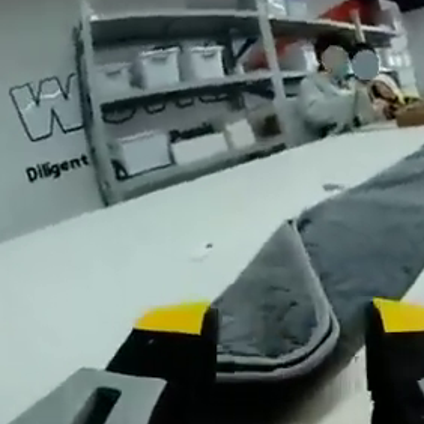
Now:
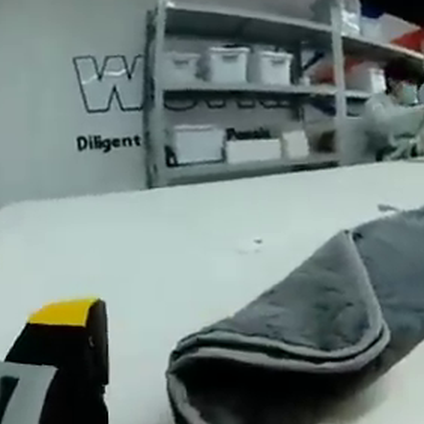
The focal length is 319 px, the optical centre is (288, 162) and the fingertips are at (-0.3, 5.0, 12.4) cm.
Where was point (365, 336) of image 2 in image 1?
[313, 335]
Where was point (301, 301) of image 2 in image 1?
[248, 305]
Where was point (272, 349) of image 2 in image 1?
[223, 364]
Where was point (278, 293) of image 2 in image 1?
[226, 301]
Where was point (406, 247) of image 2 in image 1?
[357, 223]
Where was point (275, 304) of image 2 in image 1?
[224, 313]
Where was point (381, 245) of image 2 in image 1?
[331, 226]
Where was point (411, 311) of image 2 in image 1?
[364, 296]
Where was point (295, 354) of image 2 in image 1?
[245, 365]
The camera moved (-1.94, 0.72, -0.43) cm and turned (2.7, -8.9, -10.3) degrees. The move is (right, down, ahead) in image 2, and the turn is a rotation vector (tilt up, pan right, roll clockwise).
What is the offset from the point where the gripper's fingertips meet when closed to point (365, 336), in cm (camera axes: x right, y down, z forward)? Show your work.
In image 1: (313, 335)
Lens distortion: too large to triangulate
Estimated depth ≈ 14.8 cm
Right of the camera ≈ 4.1 cm
Down from the camera ≈ 9.2 cm
From the fingertips = (right, down, depth) − fingertips = (4.1, 9.2, 14.8) − (-0.3, 5.0, 12.4) = (4.4, 4.2, 2.4) cm
Is that point where the fingertips would close? no
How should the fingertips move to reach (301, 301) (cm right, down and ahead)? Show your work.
In image 1: (248, 305)
Lens distortion: too large to triangulate
Estimated depth ≈ 20.0 cm
Right of the camera ≈ 0.9 cm
Down from the camera ≈ 9.3 cm
From the fingertips = (right, down, depth) − fingertips = (0.9, 9.3, 20.0) − (-0.3, 5.0, 12.4) = (1.2, 4.3, 7.6) cm
Is that point where the fingertips would close? no
